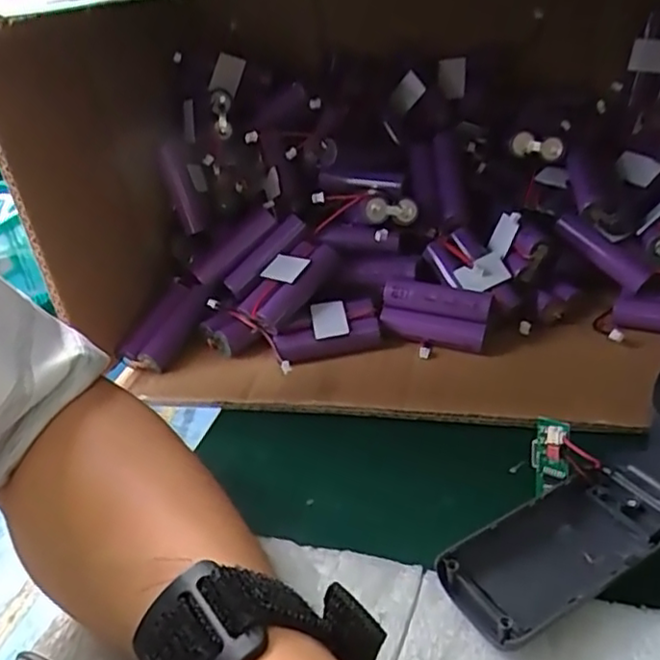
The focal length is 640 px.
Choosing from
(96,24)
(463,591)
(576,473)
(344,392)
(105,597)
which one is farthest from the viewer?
(96,24)

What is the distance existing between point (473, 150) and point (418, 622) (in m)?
0.320

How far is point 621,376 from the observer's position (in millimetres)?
363

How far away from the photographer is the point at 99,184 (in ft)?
1.599

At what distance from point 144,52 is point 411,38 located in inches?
7.69

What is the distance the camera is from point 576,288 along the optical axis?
0.396 metres

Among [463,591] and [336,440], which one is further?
[336,440]

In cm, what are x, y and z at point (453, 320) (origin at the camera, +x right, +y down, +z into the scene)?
(7.4, -0.5, 38.2)

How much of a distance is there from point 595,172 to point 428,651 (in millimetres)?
327

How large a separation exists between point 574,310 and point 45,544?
0.319 m

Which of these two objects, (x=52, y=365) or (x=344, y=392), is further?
(x=344, y=392)

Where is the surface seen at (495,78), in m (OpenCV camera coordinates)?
(0.126, -0.191, 0.482)

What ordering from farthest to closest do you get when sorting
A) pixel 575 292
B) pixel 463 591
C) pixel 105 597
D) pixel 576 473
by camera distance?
pixel 575 292 → pixel 576 473 → pixel 463 591 → pixel 105 597

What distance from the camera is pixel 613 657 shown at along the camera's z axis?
21.6cm

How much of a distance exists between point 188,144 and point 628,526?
0.379 metres

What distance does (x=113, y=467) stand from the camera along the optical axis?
24.5cm

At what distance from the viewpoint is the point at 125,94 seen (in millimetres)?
469

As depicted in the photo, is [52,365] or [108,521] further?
[52,365]

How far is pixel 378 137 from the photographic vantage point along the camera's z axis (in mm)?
469

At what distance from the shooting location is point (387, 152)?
467 millimetres

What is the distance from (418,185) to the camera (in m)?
0.460

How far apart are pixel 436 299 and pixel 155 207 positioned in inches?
8.79

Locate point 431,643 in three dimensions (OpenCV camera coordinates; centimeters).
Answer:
(3.6, 11.1, 22.5)
